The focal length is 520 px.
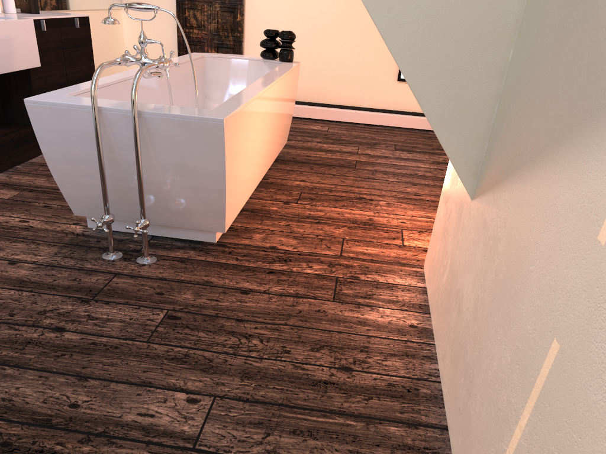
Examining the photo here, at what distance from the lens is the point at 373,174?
3704mm

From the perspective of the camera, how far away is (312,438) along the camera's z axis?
1471mm

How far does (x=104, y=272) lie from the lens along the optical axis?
2.19m

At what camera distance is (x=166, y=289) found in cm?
211

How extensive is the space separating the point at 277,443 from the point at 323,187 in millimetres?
2137

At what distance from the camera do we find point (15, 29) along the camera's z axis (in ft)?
9.84

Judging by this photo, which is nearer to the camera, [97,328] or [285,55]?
[97,328]

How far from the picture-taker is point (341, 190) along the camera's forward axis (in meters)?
3.35

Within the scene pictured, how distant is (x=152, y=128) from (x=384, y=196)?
5.48 ft

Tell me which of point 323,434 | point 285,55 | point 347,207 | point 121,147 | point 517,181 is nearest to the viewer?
point 517,181

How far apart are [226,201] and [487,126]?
44.8 inches

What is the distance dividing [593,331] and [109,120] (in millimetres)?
1853

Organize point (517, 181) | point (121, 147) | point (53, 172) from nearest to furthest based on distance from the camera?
point (517, 181) → point (121, 147) → point (53, 172)

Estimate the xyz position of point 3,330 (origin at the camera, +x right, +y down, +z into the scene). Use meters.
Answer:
(-1.02, 0.28, 1.79)

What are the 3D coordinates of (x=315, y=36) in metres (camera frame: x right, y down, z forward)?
(0.12, -2.03, 5.04)

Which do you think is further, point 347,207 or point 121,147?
point 347,207

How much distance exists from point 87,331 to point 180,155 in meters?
0.77

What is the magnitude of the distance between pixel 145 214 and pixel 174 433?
1038mm

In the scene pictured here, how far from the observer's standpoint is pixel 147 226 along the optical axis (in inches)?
86.8

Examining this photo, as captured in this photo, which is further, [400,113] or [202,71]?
[400,113]

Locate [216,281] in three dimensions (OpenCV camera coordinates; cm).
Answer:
(-36, 14, 219)

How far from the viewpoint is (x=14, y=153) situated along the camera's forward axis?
3.28 metres

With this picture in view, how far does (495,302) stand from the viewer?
4.10ft
